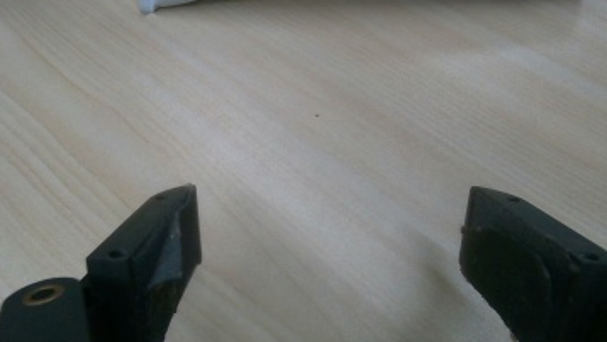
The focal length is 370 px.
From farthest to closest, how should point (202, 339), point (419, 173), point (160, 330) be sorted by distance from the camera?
1. point (419, 173)
2. point (202, 339)
3. point (160, 330)

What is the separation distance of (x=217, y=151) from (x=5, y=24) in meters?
0.124

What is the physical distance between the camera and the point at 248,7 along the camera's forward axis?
0.169m

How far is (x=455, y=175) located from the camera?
0.435ft

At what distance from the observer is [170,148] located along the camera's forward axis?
138 millimetres

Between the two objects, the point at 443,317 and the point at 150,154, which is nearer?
the point at 443,317

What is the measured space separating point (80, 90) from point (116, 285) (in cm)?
12.0

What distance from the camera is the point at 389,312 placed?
0.113 meters

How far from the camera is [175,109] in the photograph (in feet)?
0.478

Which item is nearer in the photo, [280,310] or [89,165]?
[280,310]

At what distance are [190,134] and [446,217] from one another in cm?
9.8

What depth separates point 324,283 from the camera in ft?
0.383

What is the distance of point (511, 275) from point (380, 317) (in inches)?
1.86

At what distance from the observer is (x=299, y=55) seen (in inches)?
6.16

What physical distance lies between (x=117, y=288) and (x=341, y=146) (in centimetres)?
9.4

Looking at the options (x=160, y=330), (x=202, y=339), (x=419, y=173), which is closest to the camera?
(x=160, y=330)

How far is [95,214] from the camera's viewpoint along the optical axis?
127mm

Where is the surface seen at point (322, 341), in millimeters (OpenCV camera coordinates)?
(6, 51, 110)

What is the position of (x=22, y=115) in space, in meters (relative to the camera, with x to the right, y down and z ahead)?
(-0.113, -0.022, 0.146)

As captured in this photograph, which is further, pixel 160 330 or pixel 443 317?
pixel 443 317

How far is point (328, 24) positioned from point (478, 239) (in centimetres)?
11.5

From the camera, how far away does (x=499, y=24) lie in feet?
0.534

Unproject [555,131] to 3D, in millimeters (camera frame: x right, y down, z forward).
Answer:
(94, -15, 140)
